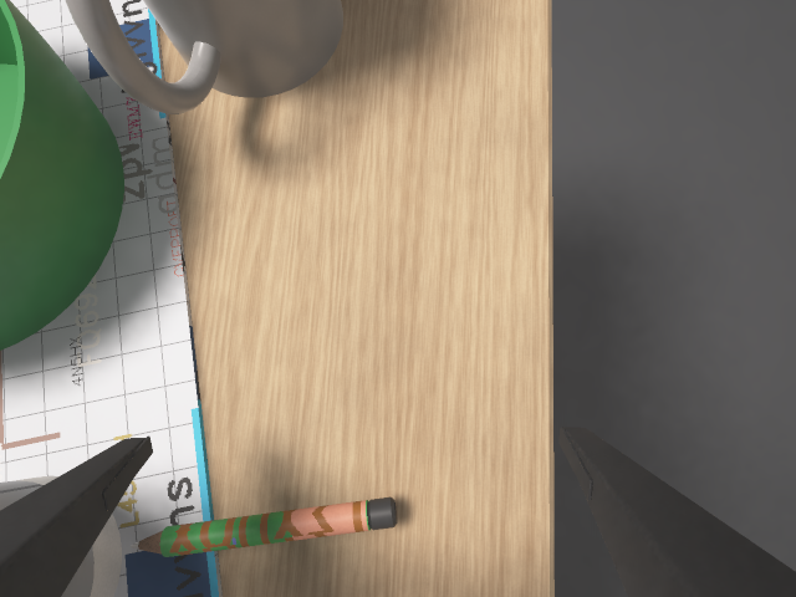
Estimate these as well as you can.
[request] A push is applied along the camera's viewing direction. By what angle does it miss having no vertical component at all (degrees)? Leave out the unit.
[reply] 77
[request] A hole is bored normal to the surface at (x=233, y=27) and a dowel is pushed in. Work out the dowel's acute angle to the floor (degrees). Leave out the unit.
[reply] 0
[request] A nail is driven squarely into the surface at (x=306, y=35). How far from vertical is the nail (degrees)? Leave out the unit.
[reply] 90
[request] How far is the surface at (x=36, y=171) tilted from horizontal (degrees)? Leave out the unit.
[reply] 87
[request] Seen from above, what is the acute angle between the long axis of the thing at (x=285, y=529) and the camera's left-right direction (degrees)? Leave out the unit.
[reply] 8
